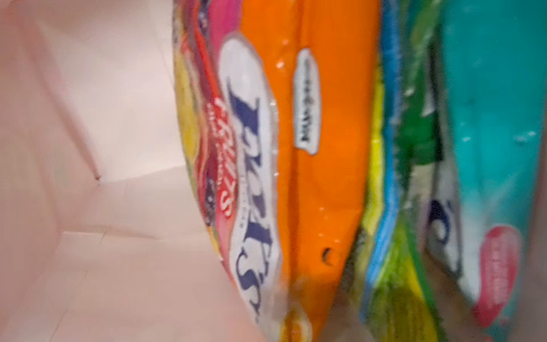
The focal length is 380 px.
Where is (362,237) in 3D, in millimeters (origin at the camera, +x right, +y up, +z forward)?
(27, -19, 119)

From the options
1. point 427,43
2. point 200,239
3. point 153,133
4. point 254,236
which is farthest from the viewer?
point 153,133

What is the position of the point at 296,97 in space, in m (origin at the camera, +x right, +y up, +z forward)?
(0.005, 0.018, 0.097)

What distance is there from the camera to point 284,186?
0.109 metres

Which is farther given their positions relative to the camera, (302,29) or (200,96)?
(200,96)

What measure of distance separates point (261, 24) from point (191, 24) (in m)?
0.049

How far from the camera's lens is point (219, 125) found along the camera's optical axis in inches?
5.16

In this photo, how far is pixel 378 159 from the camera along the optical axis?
0.103 meters

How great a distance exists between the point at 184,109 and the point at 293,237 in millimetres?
87

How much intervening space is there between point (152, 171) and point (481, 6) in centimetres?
21.8

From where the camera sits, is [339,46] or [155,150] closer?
[339,46]

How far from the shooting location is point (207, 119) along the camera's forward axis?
0.140 m

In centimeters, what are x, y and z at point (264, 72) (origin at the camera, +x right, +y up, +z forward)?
(-0.3, 2.4, 10.0)

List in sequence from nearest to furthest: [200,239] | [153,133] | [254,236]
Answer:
[254,236], [200,239], [153,133]

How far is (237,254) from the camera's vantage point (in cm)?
14.0

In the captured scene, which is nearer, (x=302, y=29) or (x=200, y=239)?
(x=302, y=29)

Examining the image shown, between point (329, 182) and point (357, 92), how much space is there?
0.025 meters

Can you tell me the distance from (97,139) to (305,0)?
0.209 metres

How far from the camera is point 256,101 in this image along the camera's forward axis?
10.6cm

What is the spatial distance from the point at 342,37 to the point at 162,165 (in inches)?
7.51

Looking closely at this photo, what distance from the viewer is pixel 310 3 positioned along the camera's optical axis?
85 mm

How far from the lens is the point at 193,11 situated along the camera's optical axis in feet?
0.442

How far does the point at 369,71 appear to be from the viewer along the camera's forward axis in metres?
0.093
